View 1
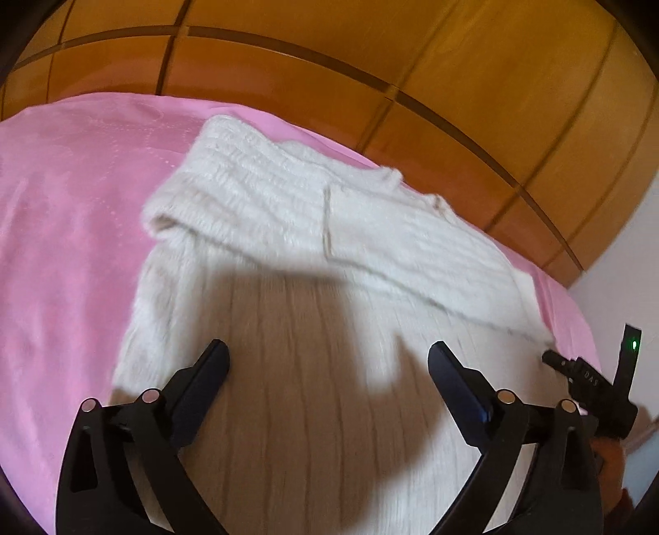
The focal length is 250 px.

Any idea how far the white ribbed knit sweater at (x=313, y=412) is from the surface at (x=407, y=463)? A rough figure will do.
Approximately 0.06 metres.
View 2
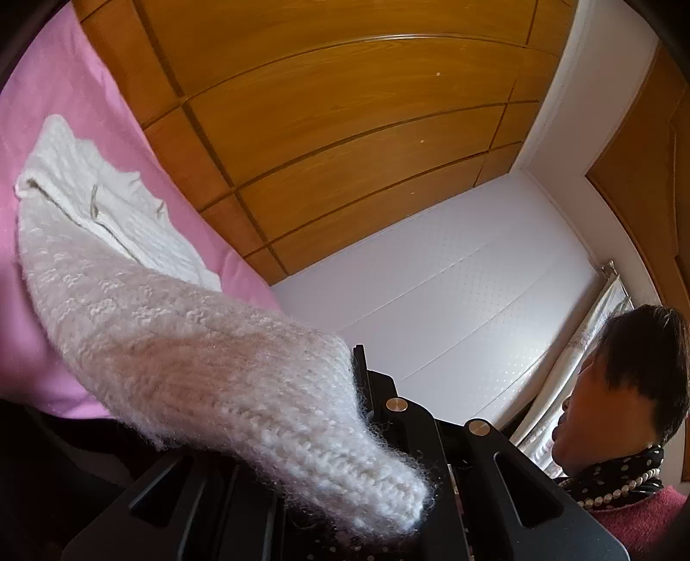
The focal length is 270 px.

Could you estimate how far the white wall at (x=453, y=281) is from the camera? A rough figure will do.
It's about 1.36 metres away.
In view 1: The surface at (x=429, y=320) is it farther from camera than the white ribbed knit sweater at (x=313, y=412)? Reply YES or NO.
YES
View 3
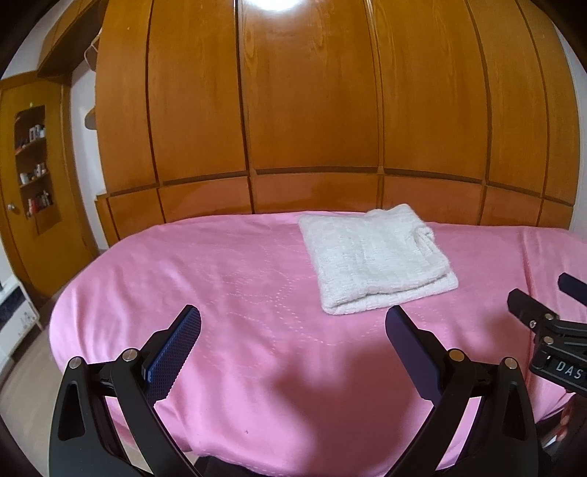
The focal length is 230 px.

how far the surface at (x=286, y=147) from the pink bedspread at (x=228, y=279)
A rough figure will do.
Best guess: 0.41 metres.
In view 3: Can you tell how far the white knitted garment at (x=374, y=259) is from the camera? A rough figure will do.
It's 0.33 metres away.
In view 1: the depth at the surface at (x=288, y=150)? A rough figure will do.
That's 0.22 metres.
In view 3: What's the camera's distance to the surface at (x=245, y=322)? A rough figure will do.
That's 0.28 metres.
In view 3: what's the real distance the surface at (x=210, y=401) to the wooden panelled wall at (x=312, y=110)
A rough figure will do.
Close to 0.65 metres.
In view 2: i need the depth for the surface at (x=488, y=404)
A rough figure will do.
Estimated at 1.13 metres.
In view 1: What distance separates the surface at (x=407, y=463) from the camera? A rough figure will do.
0.11 metres or so.
